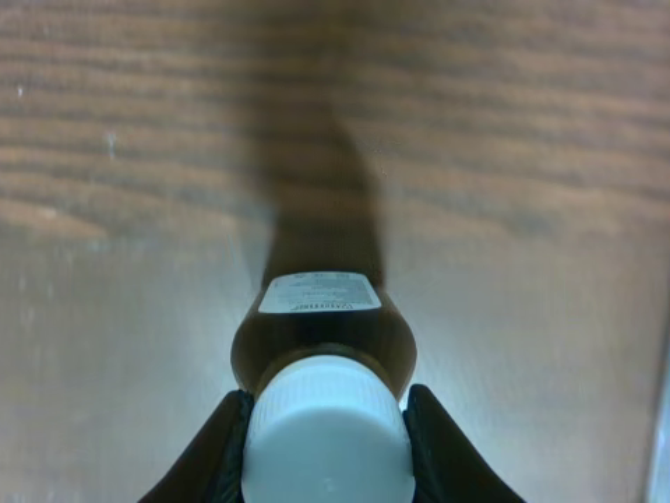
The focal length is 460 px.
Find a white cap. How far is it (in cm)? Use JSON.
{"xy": [328, 445], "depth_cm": 7.3}
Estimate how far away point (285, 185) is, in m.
0.18
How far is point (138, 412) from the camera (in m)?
0.20
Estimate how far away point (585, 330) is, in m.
0.19
